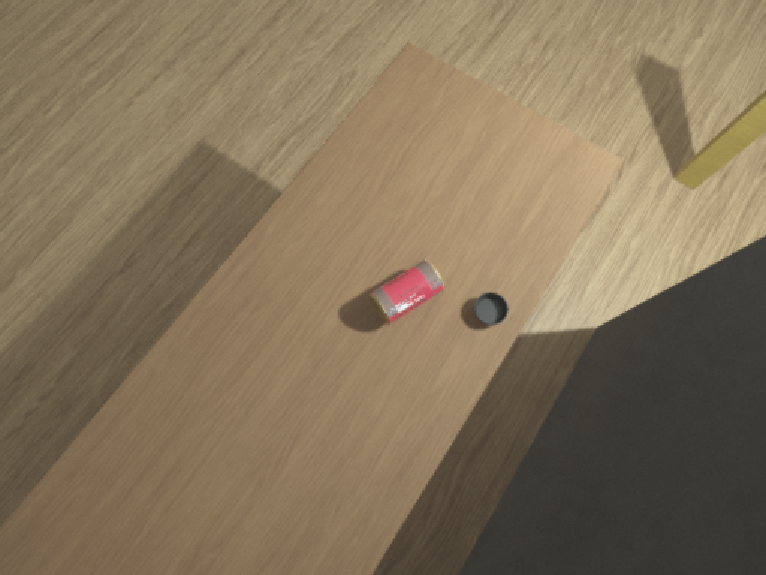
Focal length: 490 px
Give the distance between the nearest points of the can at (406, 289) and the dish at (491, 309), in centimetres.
about 6 cm

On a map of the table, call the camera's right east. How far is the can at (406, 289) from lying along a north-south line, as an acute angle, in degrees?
about 55°

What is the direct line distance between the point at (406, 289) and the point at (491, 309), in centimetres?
about 17 cm

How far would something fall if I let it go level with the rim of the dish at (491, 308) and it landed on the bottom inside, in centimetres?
about 2 cm

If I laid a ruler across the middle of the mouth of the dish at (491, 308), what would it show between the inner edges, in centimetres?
about 6 cm

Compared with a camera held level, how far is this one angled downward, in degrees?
about 72°

